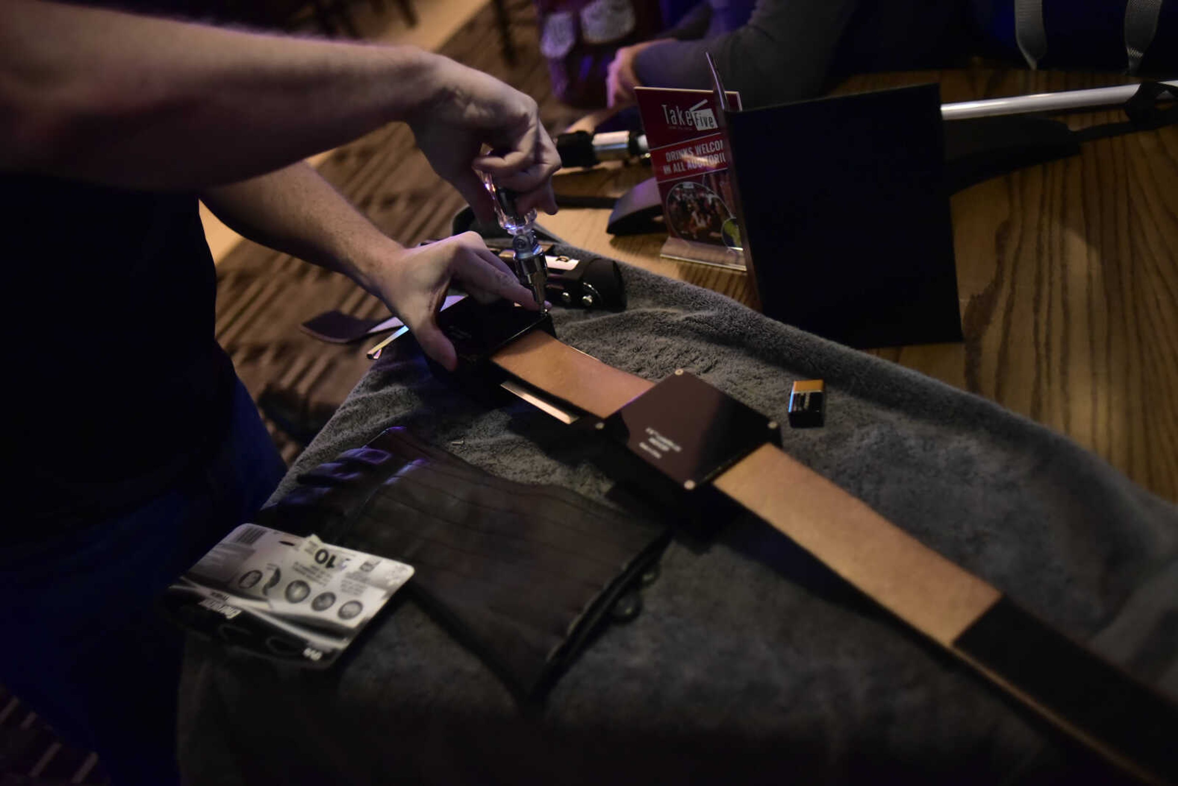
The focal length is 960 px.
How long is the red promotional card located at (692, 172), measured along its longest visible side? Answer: 6.5 in
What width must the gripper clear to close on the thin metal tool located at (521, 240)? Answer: 0.9 in
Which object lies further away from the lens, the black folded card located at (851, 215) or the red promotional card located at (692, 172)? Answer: the red promotional card
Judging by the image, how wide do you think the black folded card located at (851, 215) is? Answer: 7.7 in
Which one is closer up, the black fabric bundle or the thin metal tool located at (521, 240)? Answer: the black fabric bundle
